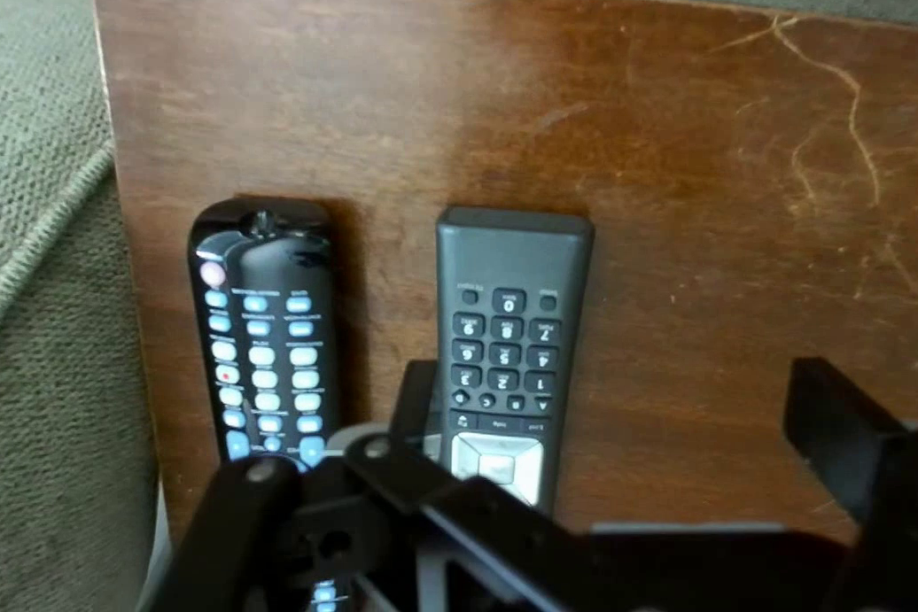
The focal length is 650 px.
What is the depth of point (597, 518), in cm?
28.3
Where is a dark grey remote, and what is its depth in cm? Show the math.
Location: (511, 251)
Endpoints: (438, 346), (571, 365)
Size in the image = √((571 − 438)² + (365 − 346)²) = 134 px
Actual size ≈ 4.6 cm
Distance from the camera = focal length × actual size / size in the image = 650 × 4.6 / 134 = 22.3 cm
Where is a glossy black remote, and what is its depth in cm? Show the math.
Location: (260, 251)
Endpoints: (200, 338), (334, 331)
Size in the image = √((334 − 200)² + (338 − 331)²) = 134 px
Actual size ≈ 4.7 cm
Distance from the camera = focal length × actual size / size in the image = 650 × 4.7 / 134 = 22.8 cm
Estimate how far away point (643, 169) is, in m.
0.22
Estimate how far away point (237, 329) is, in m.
0.22
